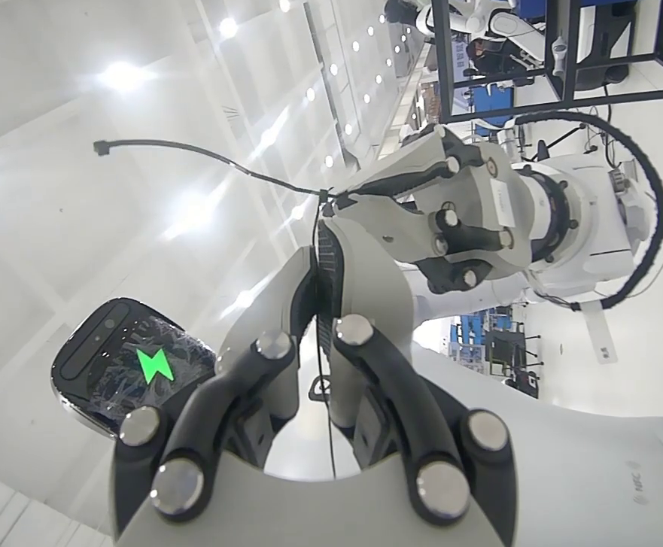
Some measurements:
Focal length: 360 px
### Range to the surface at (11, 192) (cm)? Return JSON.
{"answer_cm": 271}

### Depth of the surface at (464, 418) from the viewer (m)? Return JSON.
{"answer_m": 0.08}

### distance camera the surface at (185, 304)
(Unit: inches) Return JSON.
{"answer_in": 158}

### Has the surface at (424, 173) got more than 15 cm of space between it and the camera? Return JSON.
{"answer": true}

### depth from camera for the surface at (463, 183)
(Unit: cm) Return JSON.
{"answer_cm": 22}

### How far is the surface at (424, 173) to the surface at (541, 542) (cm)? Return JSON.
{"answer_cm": 35}

